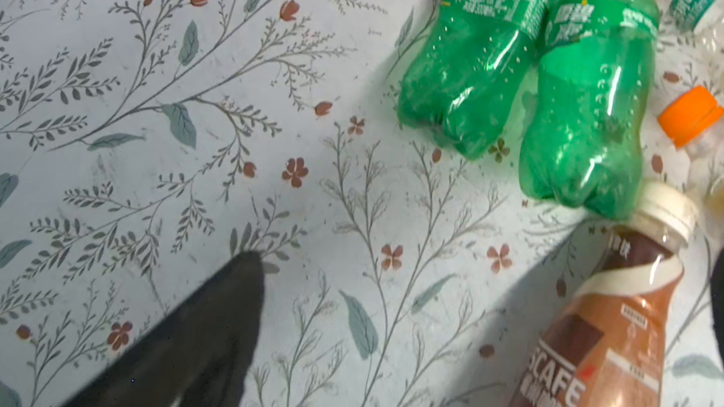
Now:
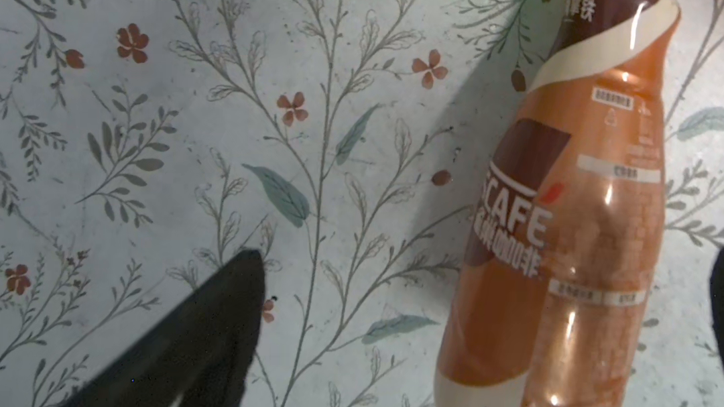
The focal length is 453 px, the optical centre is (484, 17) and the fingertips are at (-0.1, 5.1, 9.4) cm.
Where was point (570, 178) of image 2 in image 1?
[601, 364]
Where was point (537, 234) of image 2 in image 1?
[572, 399]
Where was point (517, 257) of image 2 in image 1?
out of view
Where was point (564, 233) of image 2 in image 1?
[590, 405]
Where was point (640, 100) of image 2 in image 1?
[651, 324]
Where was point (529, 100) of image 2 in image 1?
[575, 301]
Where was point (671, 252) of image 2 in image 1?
out of view
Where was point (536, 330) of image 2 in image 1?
out of view
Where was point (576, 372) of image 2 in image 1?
out of view
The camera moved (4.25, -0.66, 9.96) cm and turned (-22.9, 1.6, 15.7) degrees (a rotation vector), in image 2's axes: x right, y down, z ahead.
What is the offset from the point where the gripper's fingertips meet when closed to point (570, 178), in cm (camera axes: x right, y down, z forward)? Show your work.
In image 1: (601, 364)
Lens distortion: small, but non-square pixels can throw off triangulation
Depth by eye ~ 12.5 cm
Right of the camera ~ 2.4 cm
Down from the camera ~ 4.1 cm
Offset = (right, down, depth) - fingertips = (2.4, 4.1, 12.5) - (-0.1, 5.1, 9.4) = (2.5, -1.0, 3.1) cm
Would the fingertips close on that exact spot? no
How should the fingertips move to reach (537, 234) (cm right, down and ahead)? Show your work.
In image 1: (572, 399)
Lens distortion: small, but non-square pixels can throw off triangulation
Depth by eye ~ 12.4 cm
Right of the camera ~ 1.4 cm
Down from the camera ~ 5.6 cm
Offset = (right, down, depth) - fingertips = (1.4, 5.6, 12.4) - (-0.1, 5.1, 9.4) = (1.5, 0.5, 3.0) cm
Would the fingertips close on that exact spot? no
